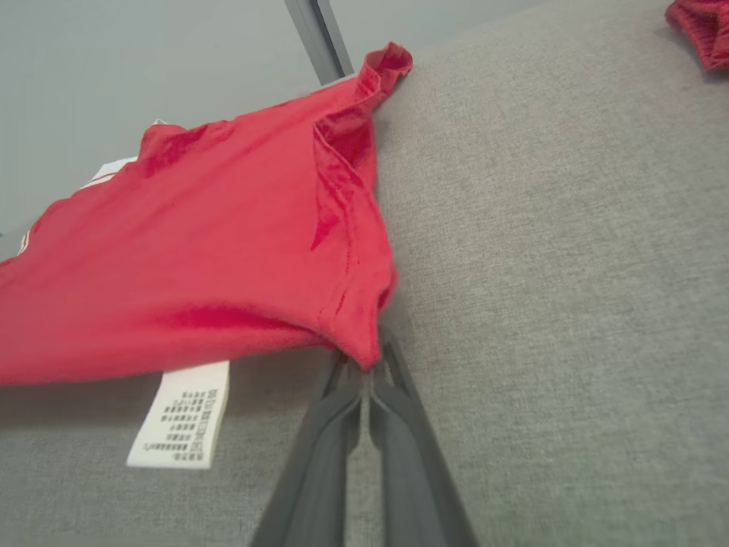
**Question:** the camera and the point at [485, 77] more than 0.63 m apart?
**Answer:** no

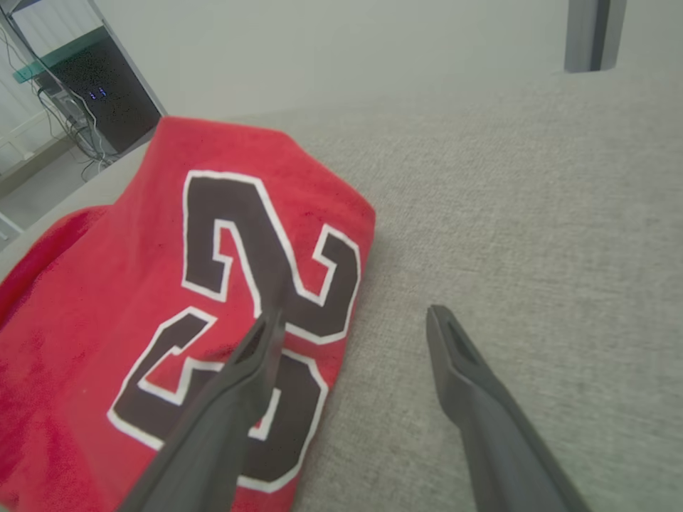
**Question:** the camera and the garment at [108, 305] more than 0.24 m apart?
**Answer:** no

